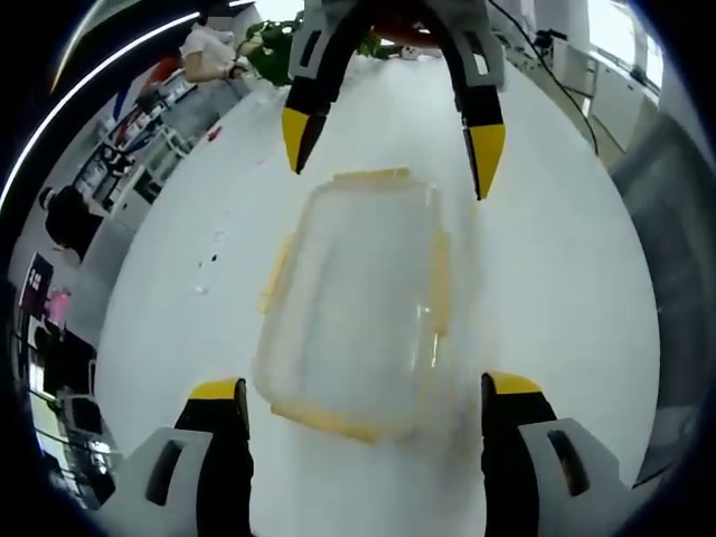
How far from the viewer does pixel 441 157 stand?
0.270 m

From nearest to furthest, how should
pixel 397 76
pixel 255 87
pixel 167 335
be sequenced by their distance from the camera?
pixel 167 335 < pixel 397 76 < pixel 255 87

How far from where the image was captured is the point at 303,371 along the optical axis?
7.63 inches

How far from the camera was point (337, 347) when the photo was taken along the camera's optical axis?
19.7cm

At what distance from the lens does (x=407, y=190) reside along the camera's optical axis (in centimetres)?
25.6

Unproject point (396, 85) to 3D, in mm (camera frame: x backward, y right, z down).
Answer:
(-418, 74, -418)

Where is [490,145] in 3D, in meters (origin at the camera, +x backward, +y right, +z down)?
(-0.104, 0.069, -0.067)

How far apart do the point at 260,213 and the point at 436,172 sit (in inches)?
9.57

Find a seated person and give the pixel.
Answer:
(71, 218)

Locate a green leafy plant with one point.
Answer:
(270,49)

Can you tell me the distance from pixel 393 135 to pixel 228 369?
37.9 cm

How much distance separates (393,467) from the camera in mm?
138

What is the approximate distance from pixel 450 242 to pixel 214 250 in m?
0.321

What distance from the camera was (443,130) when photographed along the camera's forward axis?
0.973 ft

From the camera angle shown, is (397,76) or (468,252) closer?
(468,252)

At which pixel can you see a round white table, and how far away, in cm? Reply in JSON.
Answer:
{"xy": [558, 280], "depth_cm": 16.6}

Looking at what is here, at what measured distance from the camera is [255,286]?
251 mm

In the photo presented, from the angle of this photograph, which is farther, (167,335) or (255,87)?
(255,87)

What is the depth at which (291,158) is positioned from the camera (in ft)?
0.475

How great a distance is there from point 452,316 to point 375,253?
9.4 centimetres
